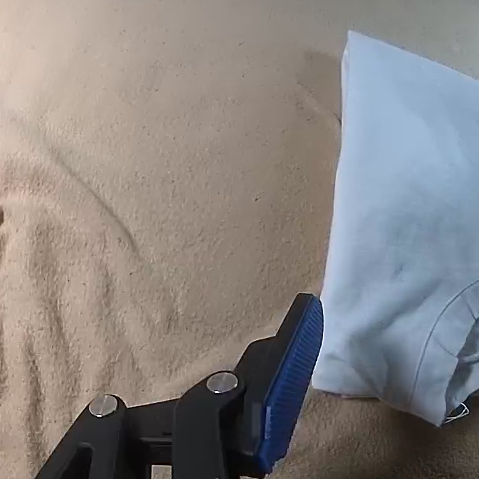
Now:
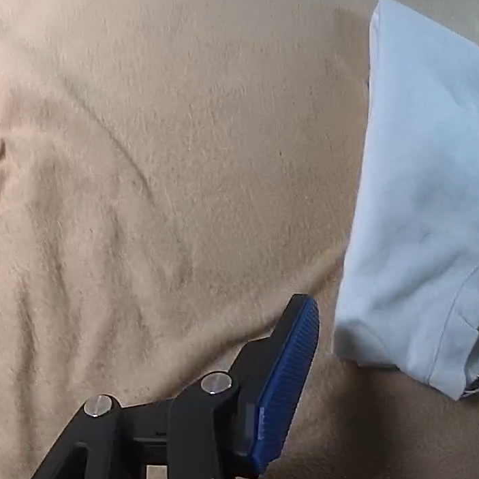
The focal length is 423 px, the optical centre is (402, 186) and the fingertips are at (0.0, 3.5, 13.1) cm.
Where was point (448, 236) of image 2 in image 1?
[424, 268]
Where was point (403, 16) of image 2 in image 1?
[373, 49]
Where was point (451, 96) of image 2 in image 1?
[426, 124]
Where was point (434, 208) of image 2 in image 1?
[408, 241]
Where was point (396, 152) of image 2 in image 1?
[367, 187]
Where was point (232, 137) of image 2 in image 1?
[209, 189]
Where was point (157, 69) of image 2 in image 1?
[135, 129]
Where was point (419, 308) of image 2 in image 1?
[395, 341]
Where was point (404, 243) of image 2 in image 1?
[377, 279]
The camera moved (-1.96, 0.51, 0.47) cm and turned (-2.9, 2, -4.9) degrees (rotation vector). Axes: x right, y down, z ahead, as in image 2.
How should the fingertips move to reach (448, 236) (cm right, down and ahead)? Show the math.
Same point in image 1: (424, 268)
Lens distortion: small
Corrected for the turn = (424, 268) rotated by (2.9, -2, 4.9) degrees = (403, 247)
Parallax in x = 403 - 448 = -45 px
Pixels from centre = 403 - 402 = 1 px
Depth = (focal length * move right - pixels from centre * move ahead) / parallax = (423 * (-1.96) - 1 * 0.47) / (-45) = (-829.08 - 0.47) / (-45) = -829.55 / (-45) = 18.4 cm
Right of the camera = (x - centre x) * depth / focal length = (448 - 402) * 18.4 / 423 = 2.0 cm
Down from the camera = (y - centre y) * depth / focal length = (236 - 186) * 18.4 / 423 = 2.2 cm
Offset = (right, down, depth) - fingertips = (2.0, 2.2, 18.4) - (0.0, 3.5, 13.1) = (2.0, -1.3, 5.3) cm
Would the fingertips close on that exact spot? no
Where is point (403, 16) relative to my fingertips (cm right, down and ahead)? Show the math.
Same point in image 1: (373, 49)
Lens distortion: noticeable, but triangulation still works here
Corrected for the turn = (373, 49) rotated by (2.9, -2, 4.9) degrees = (370, 22)
Parallax in x = 370 - 403 = -33 px
Pixels from centre = 370 - 402 = -32 px
Depth = (focal length * move right - pixels from centre * move ahead) / parallax = (423 * (-1.96) - (-32) * 0.47) / (-33) = (-829.08 - (-15.04)) / (-33) = -814.04 / (-33) = 24.7 cm
Right of the camera ~ 0.1 cm
Down from the camera ~ -10.6 cm
Offset = (right, down, depth) - fingertips = (0.1, -10.6, 24.7) - (0.0, 3.5, 13.1) = (0.1, -14.1, 11.6) cm
Would the fingertips close on that exact spot? no
